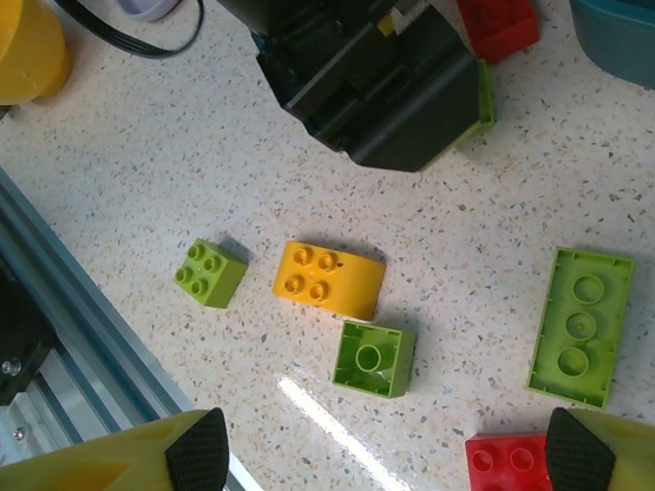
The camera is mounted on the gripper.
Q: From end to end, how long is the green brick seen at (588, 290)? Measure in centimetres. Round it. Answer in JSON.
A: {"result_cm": 6}
